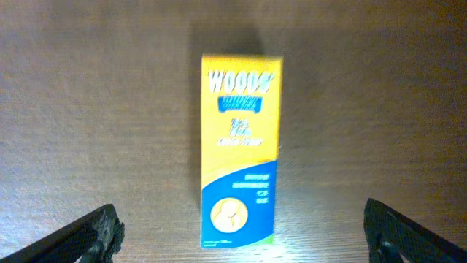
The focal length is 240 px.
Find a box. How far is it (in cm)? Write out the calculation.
Pixel: (241, 77)
Endpoints: (237, 246), (242, 56)
Span in pixels = sqrt((242 - 237)^2 + (246 - 56)^2) = 190 px
Physical span: about 14.1 cm
Depth = focal length * physical span / span in pixels = 240 * 14.1 / 190 = 17.8 cm
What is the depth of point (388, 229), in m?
0.073
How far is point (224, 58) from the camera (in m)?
0.163
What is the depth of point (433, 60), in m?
0.221
